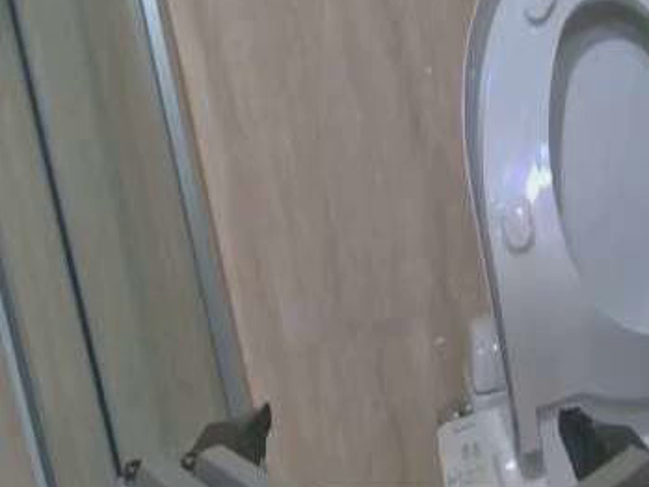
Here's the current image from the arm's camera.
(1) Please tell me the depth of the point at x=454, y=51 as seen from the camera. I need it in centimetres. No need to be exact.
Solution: 97 centimetres
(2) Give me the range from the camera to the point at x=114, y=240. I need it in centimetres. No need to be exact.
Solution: 76 centimetres
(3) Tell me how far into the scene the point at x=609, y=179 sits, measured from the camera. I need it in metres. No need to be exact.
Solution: 0.70 metres
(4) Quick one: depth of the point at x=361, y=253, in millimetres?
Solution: 1003 millimetres
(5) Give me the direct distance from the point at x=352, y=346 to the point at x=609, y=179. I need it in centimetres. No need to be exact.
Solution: 47 centimetres
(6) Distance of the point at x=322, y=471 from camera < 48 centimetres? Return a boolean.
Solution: False
